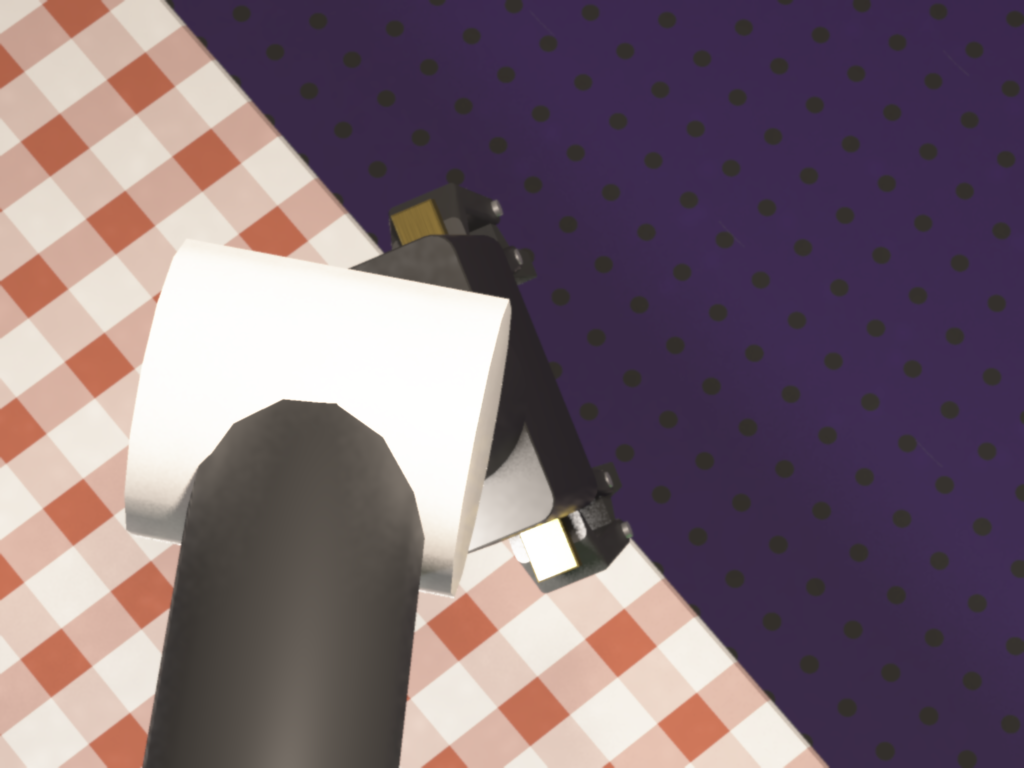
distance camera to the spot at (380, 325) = 91 cm.
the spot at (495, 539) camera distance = 105 cm.
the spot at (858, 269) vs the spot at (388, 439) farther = The spot at (858, 269).
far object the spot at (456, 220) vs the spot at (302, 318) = The spot at (456, 220).
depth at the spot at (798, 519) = 253 cm.
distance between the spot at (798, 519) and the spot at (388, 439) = 165 cm.
